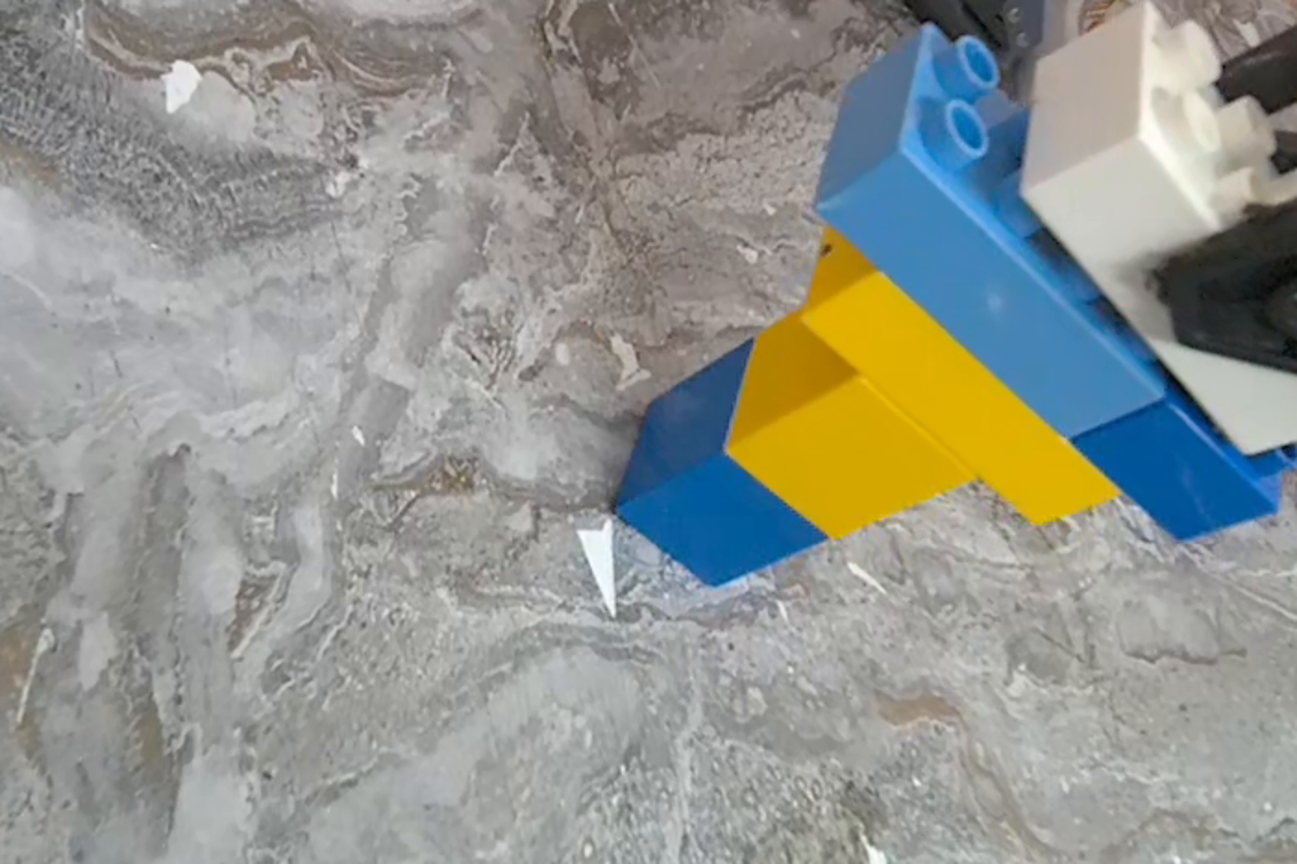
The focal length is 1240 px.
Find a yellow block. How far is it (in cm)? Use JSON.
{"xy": [874, 326], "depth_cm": 20.7}
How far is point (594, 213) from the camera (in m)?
0.310
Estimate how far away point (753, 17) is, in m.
0.376
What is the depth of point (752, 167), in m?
0.350
